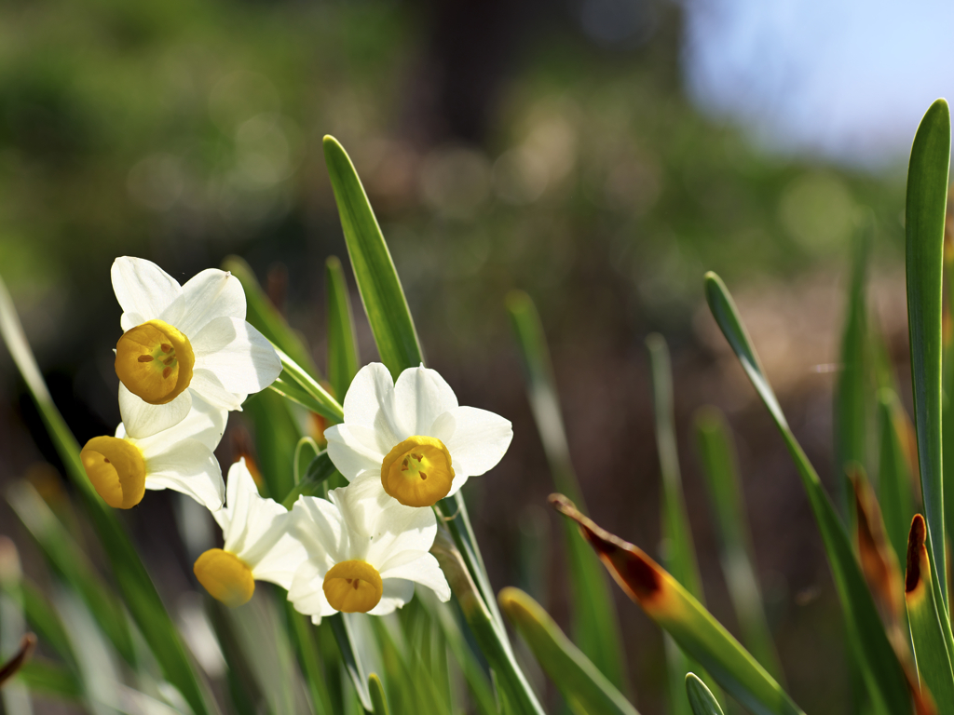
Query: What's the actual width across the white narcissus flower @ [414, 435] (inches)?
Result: About 1.1 in across.
